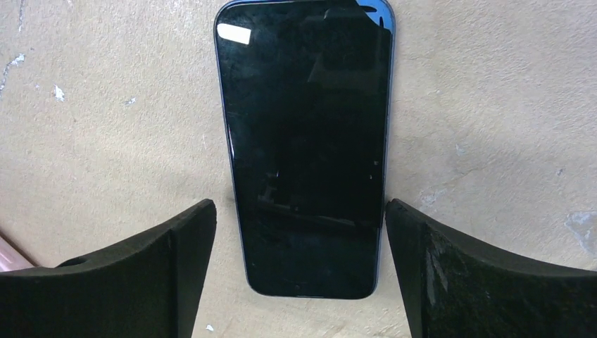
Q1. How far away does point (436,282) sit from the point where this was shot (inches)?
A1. 3.7 in

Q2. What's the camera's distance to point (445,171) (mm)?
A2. 141 mm

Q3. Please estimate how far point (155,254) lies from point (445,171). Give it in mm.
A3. 124 mm

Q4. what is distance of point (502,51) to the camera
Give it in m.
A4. 0.119 m

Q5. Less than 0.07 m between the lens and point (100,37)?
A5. Nope

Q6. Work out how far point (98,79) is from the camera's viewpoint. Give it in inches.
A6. 5.6 in

